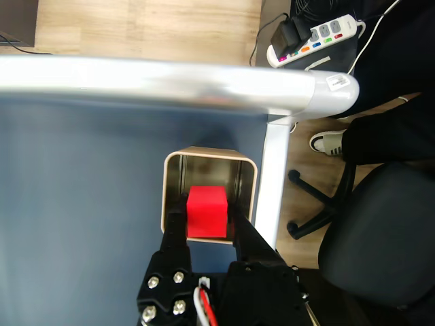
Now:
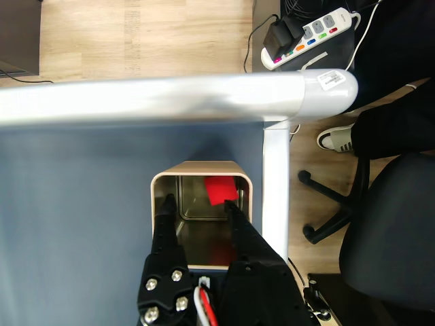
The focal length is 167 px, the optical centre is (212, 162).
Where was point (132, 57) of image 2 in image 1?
[134, 38]
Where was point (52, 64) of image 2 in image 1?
[49, 36]
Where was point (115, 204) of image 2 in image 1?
[117, 181]
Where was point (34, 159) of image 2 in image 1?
[36, 131]
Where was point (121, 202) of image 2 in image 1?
[123, 180]
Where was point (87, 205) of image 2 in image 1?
[88, 180]
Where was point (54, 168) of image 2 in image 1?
[57, 142]
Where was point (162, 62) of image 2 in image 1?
[165, 47]
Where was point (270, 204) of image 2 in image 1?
[264, 193]
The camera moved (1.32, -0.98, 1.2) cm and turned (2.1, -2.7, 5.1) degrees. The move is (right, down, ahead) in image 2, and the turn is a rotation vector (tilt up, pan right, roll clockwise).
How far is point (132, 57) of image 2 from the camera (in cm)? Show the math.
Match in image 1: (134, 38)
Lens distortion: small
Corrected for the turn = (134, 38) rotated by (-2.1, 2.7, -5.1) degrees = (135, 56)
Disparity in x = 135 - 132 = 3 px, too small to triangulate
Estimated depth ~ 90.3 cm
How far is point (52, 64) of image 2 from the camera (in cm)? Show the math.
Match in image 1: (49, 36)
Lens distortion: too large to triangulate
Estimated depth ~ 93.3 cm
